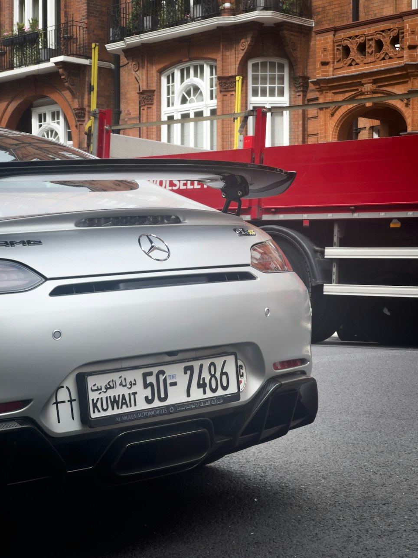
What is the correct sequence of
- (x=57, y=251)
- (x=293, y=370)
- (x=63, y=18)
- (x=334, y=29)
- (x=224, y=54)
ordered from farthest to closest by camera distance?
(x=63, y=18), (x=224, y=54), (x=334, y=29), (x=293, y=370), (x=57, y=251)

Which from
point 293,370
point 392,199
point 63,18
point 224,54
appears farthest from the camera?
point 63,18

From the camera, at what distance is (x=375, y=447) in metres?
4.00

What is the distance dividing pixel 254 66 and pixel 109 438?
20.1 m

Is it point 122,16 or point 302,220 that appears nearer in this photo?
point 302,220

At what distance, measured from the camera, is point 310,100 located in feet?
69.3

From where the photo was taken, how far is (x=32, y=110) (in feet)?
92.1

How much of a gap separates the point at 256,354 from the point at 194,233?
49cm

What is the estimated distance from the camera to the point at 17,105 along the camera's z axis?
27.4 metres

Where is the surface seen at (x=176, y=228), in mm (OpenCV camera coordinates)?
(-116, -178, 2755)

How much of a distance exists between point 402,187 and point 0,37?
80.3ft

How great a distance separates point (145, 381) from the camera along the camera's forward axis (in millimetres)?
2520

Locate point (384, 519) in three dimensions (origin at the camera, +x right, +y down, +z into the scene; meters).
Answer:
(0.66, 0.91, 2.95)

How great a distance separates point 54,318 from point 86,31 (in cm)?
2422

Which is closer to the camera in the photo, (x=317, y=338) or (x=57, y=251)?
(x=57, y=251)

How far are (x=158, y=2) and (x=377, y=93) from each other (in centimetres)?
791

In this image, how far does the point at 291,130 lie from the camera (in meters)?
20.5

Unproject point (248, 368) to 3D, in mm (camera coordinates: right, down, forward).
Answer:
(141, 320, 2768)

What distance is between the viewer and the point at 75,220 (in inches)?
101

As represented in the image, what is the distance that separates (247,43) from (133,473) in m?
19.5

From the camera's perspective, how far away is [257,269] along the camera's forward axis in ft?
9.44

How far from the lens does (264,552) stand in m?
2.64

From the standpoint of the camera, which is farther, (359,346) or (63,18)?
(63,18)
